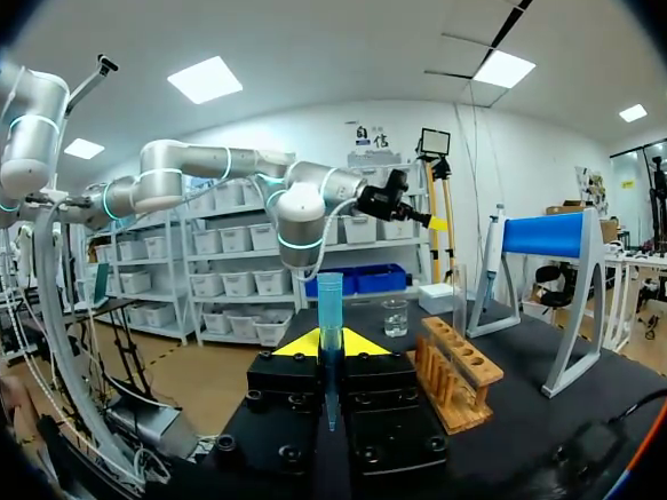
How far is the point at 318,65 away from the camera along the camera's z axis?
5.918ft

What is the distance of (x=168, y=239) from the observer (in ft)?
6.83

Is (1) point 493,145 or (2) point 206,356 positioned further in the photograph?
(1) point 493,145

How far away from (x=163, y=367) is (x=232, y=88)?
9.111 feet

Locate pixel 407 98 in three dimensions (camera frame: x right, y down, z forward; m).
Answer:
(0.909, -1.833, 2.428)

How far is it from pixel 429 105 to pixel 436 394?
311.2 centimetres

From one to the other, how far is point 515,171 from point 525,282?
57.22 inches

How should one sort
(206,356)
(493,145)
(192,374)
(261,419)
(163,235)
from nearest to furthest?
(261,419)
(192,374)
(206,356)
(493,145)
(163,235)

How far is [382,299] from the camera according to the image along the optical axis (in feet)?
7.46

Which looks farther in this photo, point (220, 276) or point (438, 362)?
point (220, 276)

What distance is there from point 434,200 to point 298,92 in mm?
1854

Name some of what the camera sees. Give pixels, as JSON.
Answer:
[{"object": "small clear glass beaker", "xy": [396, 315]}]

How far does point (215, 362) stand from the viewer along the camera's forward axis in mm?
1834

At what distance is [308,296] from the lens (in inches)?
80.49

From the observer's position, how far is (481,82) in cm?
188.1

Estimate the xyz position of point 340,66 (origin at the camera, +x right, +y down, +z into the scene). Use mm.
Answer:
(66, -1758, 1838)

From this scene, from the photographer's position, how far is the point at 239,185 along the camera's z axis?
2.10m

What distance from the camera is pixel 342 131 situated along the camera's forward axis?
2512mm
